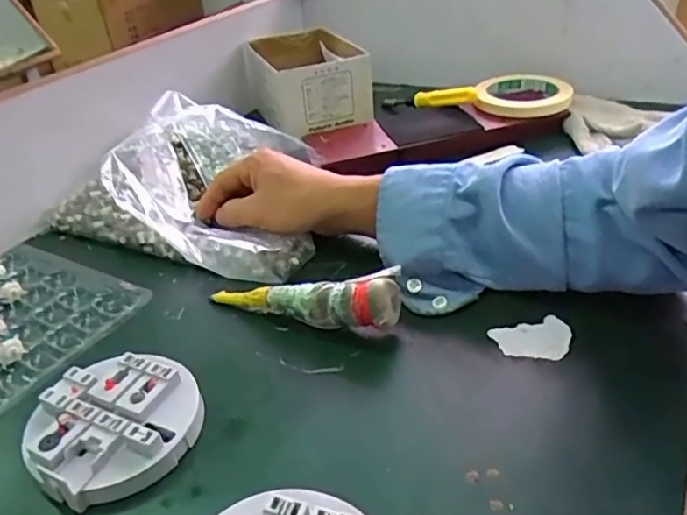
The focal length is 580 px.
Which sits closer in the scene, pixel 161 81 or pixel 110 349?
pixel 110 349

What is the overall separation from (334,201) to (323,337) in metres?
0.116

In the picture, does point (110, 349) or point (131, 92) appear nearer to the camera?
point (110, 349)

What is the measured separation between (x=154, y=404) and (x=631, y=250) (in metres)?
0.316

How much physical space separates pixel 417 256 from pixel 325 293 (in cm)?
7.5

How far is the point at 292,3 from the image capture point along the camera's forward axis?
850 mm

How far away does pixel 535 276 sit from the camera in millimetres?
421

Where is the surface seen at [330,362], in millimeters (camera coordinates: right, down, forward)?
(-9, 71, 391)

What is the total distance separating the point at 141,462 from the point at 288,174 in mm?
253

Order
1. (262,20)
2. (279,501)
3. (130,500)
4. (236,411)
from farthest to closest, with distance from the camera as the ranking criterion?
(262,20) → (236,411) → (130,500) → (279,501)

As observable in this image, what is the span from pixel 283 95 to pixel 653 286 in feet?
1.429

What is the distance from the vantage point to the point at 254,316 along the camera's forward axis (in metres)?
0.441

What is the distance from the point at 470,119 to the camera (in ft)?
2.113

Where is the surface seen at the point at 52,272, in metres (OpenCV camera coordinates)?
(-0.253, 0.013, 0.493)

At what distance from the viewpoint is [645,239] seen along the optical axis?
0.364 m

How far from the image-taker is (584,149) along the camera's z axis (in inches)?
24.53

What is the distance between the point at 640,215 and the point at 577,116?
333 mm

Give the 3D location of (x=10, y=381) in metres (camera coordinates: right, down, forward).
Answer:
(-0.233, 0.087, 0.397)

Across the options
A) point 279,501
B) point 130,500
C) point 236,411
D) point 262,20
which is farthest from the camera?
point 262,20

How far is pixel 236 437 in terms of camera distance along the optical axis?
0.351 m

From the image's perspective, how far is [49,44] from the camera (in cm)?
120.1

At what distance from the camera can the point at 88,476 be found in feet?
1.023

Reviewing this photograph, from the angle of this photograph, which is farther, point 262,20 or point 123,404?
point 262,20
